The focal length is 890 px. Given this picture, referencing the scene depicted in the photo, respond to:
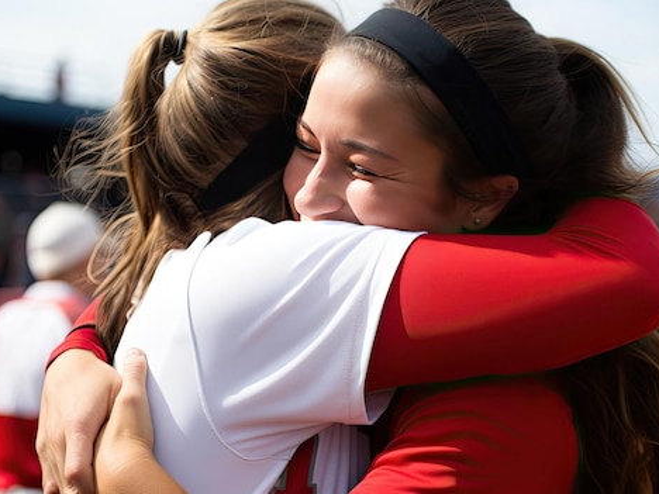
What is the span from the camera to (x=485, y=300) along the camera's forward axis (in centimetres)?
124

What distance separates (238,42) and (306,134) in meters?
0.29

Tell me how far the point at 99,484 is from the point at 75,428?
0.12 m

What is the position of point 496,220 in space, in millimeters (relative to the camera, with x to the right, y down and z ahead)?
(299, -48, 1591)

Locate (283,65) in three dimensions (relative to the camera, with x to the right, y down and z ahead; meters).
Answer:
(-0.09, -0.35, 1.71)

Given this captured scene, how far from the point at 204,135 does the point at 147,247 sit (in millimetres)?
270

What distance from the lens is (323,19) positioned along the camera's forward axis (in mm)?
1811

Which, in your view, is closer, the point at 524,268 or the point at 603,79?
the point at 524,268

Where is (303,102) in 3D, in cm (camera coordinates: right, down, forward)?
(-5, -28, 173)

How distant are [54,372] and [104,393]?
10.7 inches

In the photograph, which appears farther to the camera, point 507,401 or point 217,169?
point 217,169

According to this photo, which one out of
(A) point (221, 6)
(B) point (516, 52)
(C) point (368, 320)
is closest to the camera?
(C) point (368, 320)

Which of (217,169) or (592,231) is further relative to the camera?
(217,169)

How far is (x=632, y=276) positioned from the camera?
51.6 inches

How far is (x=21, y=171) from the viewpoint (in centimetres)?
1927

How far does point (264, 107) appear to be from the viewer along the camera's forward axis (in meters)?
1.72

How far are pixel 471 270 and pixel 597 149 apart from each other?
472mm

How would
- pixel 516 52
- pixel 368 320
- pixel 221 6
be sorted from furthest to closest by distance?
pixel 221 6 > pixel 516 52 > pixel 368 320

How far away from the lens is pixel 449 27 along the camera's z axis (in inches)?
57.5

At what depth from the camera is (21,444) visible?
4.22 metres

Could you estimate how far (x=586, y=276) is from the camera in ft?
4.20

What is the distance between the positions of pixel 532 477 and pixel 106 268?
1.29 meters

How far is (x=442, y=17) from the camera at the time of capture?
1472 mm
